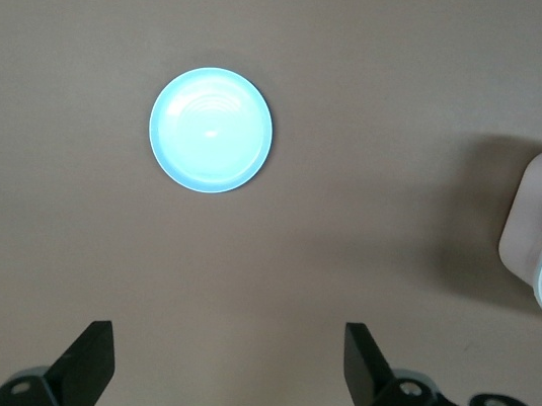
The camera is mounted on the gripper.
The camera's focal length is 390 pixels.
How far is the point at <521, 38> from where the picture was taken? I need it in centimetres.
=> 57.1
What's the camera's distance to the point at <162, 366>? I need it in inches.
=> 26.3
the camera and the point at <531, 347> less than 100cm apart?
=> yes
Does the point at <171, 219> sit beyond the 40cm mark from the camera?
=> yes
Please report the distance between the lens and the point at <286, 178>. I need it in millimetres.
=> 611
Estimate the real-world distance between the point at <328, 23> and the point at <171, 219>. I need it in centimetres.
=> 38.1
